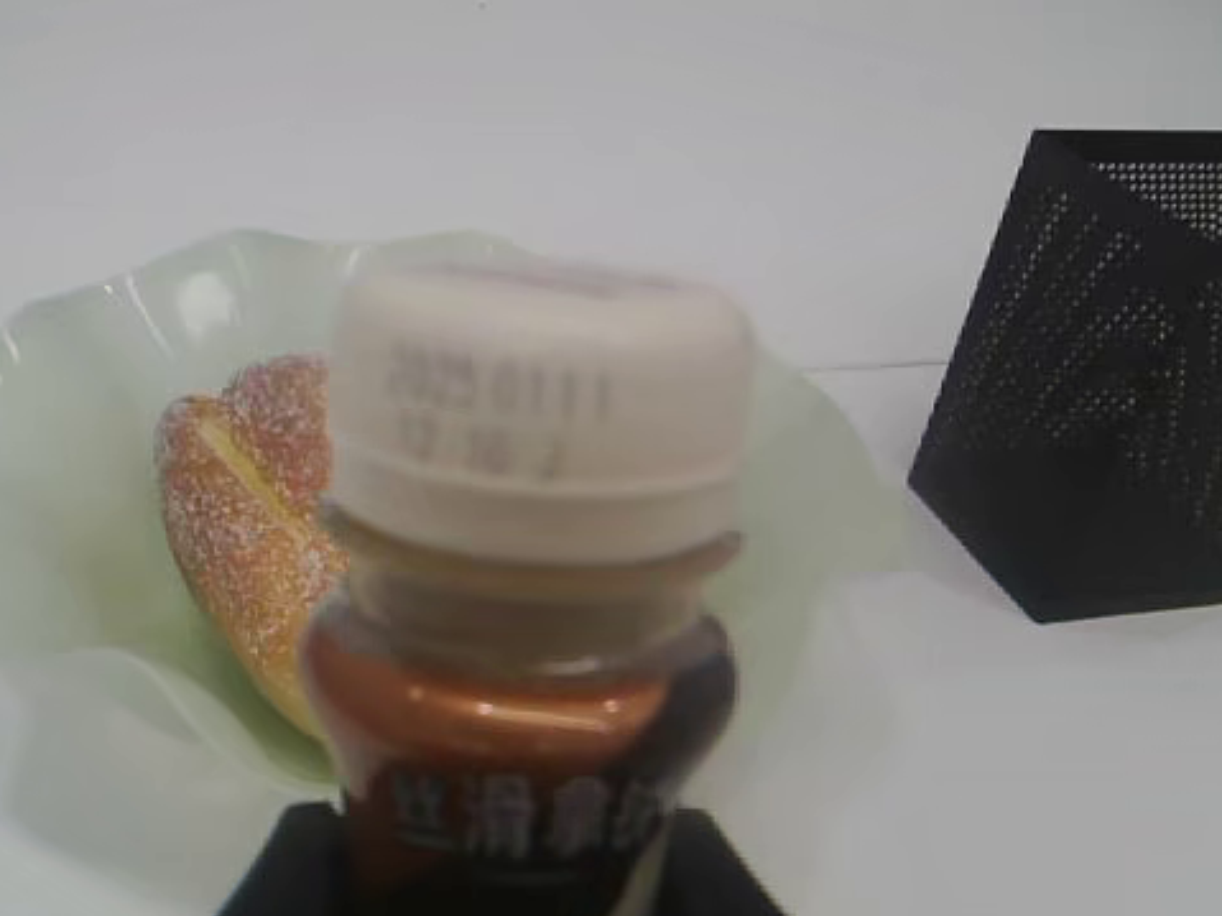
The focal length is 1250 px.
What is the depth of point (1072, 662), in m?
0.327
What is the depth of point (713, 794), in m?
0.279
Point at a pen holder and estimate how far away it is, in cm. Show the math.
Pixel: (1103, 447)
Opposite edges: (1099, 133), (1099, 613)
Apparent size = 613 − 133 = 480 px
Actual size ≈ 12.7 cm
Depth = focal length × actual size / apparent size = 1250 × 12.7 / 480 = 33.1 cm
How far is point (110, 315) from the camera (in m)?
0.328
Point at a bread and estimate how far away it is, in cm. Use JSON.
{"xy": [243, 458], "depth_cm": 27.0}
